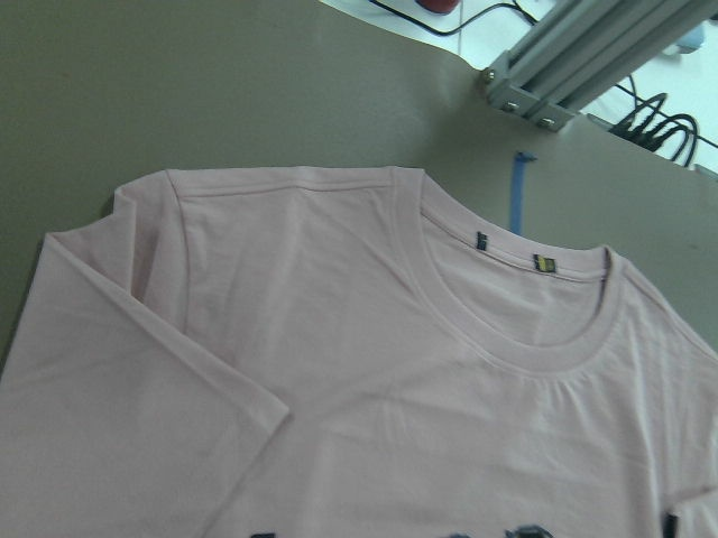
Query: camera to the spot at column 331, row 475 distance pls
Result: 253 mm
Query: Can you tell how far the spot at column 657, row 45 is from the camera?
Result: 304 mm
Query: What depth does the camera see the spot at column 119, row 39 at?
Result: 276 mm
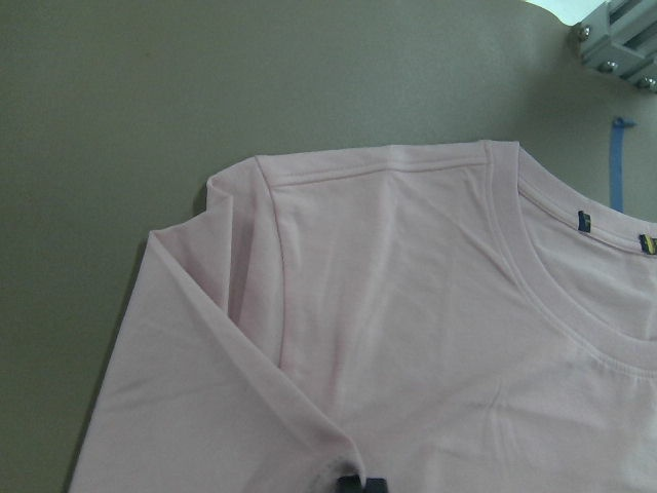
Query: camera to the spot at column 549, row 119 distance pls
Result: 292 mm
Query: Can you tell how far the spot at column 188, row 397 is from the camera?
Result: 191 mm
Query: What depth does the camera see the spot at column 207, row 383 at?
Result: 195 mm
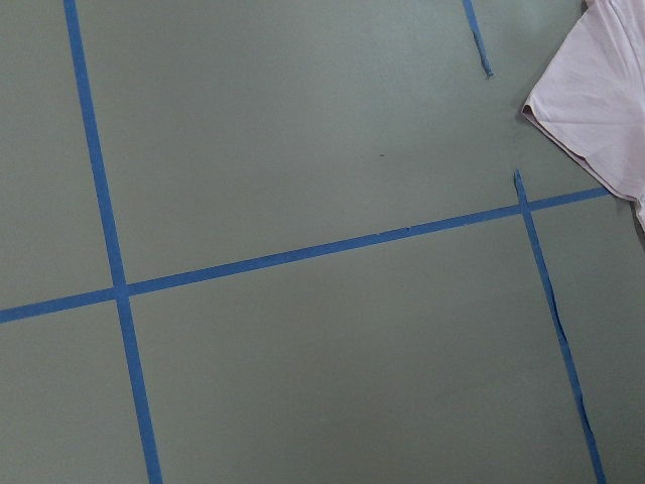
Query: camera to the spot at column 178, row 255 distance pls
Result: 409 mm
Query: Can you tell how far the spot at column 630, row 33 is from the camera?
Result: 566 mm
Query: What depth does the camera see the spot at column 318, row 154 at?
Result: 452 mm
